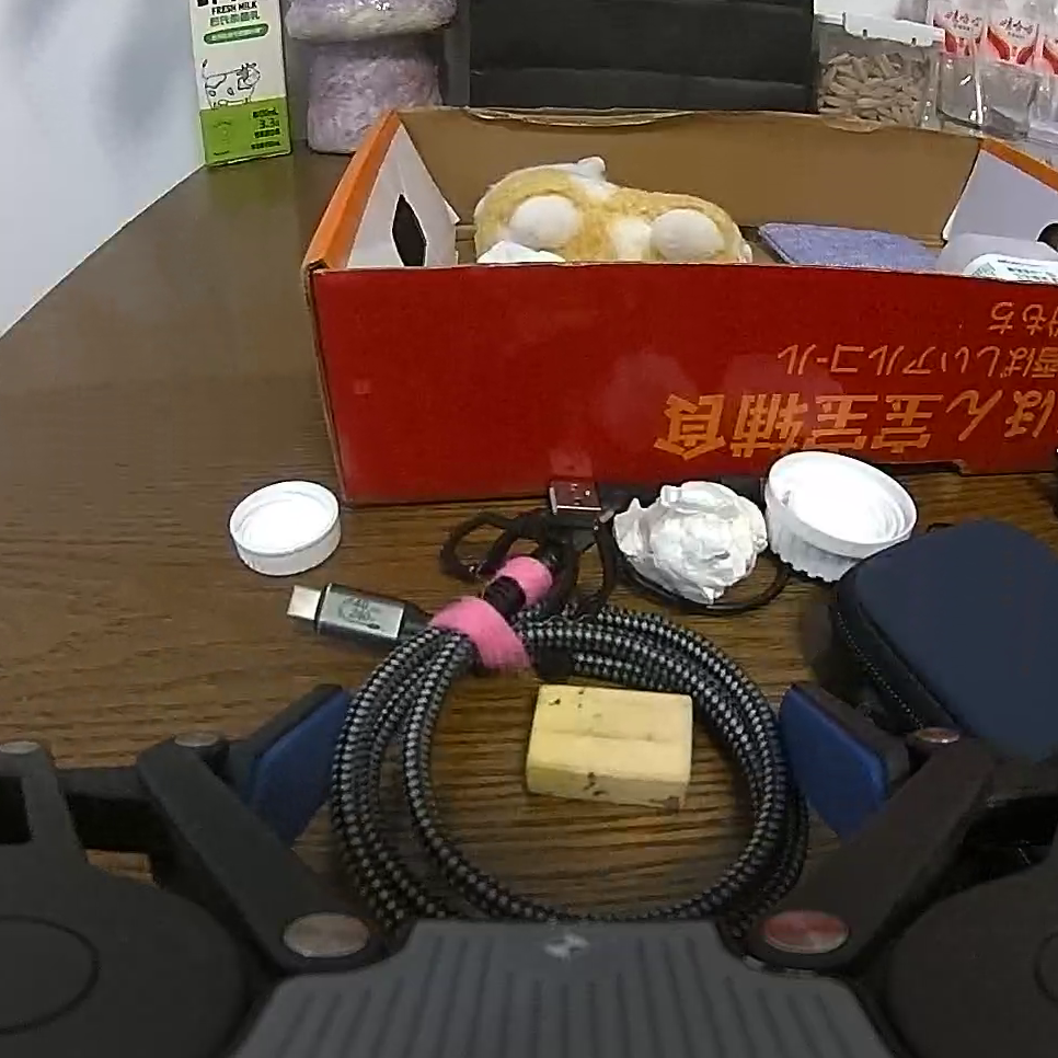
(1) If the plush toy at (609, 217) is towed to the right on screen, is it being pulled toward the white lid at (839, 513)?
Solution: yes
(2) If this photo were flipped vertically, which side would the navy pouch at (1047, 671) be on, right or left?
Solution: right
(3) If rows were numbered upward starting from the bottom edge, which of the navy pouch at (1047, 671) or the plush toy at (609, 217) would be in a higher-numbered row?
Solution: the plush toy
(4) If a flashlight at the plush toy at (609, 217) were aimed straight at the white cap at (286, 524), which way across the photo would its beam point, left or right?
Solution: left
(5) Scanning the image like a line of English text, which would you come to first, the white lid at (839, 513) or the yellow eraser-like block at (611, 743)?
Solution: the yellow eraser-like block
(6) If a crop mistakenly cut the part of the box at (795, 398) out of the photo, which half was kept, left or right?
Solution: left
